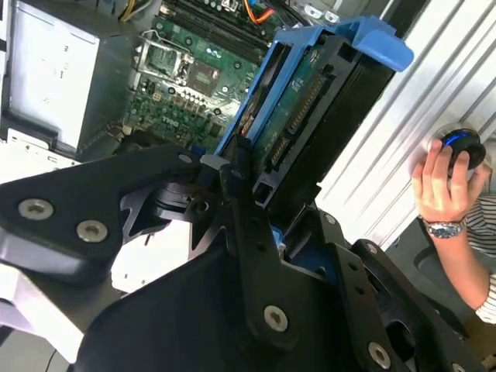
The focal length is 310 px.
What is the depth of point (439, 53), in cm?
43.9
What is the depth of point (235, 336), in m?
0.062
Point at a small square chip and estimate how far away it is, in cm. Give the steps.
Pixel: (204, 75)
Edges: (190, 72), (216, 84)
Size in the image = sqrt((216 - 190)**2 + (84 - 72)**2) = 29 px
Real size ~ 4.2 cm
Distance from the camera = focal length * real size / size in the image = 310 * 4.2 / 29 = 44.9 cm
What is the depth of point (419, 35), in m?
0.429
